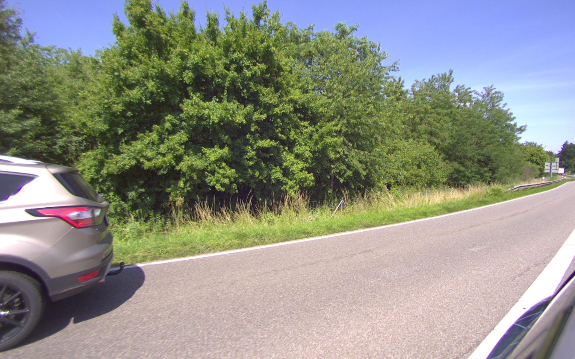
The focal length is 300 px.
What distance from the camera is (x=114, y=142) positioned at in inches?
411

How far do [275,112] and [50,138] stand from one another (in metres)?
8.82

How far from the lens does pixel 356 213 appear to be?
38.3 ft

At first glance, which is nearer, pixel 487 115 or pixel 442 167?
pixel 442 167

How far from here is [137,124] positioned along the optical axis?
1086 centimetres

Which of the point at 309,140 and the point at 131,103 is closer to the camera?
the point at 131,103

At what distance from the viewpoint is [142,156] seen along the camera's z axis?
9.65m

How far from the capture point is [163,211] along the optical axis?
12.7 metres

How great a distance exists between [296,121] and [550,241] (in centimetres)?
915

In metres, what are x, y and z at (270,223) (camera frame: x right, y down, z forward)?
(-0.43, 1.49, 9.63)

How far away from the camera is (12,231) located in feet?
8.51

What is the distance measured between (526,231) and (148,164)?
430 inches

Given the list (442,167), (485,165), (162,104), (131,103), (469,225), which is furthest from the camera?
(485,165)

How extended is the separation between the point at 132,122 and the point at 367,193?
17247mm

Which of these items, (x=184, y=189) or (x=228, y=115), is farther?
(x=184, y=189)

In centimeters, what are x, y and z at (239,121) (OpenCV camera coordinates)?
(-137, -166, 930)

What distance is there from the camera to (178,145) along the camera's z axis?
368 inches

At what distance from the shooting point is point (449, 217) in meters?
11.0

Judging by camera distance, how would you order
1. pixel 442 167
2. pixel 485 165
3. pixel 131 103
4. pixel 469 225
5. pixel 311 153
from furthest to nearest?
pixel 485 165 > pixel 442 167 > pixel 311 153 > pixel 131 103 > pixel 469 225

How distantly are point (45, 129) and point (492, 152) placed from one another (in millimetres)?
42422

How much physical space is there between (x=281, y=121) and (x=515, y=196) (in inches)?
671

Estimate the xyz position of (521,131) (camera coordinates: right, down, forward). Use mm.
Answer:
(31984, -5744, 39899)

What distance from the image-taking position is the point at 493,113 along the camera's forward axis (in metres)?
37.2
